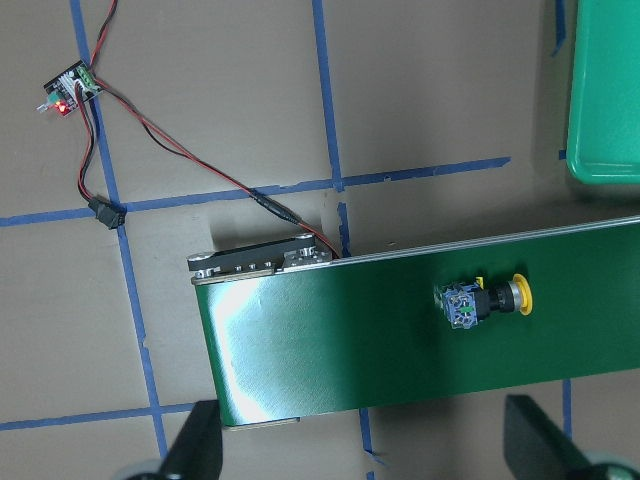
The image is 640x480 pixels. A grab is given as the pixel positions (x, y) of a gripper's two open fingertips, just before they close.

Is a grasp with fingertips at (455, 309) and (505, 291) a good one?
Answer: No

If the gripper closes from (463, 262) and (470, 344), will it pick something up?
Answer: Yes

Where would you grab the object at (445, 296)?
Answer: [[481, 271], [487, 325]]

